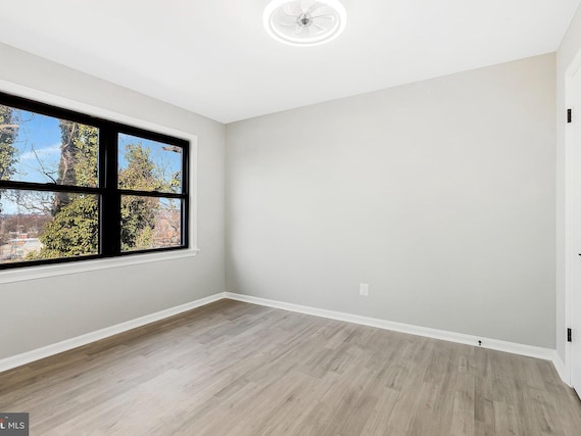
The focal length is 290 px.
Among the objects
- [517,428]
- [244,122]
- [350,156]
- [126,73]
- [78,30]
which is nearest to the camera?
[517,428]

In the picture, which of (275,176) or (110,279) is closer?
(110,279)

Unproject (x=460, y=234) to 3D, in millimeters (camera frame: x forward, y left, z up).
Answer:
(2848, -1622, -158)

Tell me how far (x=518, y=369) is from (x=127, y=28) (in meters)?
4.01

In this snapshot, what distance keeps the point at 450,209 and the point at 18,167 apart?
3.88 m

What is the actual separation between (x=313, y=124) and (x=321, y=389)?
287cm

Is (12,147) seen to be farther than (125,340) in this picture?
No

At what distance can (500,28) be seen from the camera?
2.18 meters

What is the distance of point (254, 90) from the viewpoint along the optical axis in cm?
327

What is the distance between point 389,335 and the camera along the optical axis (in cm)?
305

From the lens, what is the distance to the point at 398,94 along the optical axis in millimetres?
3138

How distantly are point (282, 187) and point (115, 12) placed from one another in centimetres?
243

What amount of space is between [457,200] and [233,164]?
2949 millimetres

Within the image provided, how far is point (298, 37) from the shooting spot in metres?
2.08

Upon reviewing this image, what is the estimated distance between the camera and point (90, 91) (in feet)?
9.27

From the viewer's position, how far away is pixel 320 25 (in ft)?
6.58

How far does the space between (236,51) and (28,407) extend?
2968 mm

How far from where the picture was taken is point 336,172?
3.51 metres

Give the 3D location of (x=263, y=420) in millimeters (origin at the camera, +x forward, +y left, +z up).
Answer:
(1771, 163, -1224)

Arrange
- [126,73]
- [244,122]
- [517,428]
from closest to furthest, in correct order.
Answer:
[517,428], [126,73], [244,122]

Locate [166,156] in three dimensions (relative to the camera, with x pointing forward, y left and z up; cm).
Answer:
(372, 158, 78)

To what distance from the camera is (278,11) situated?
188cm
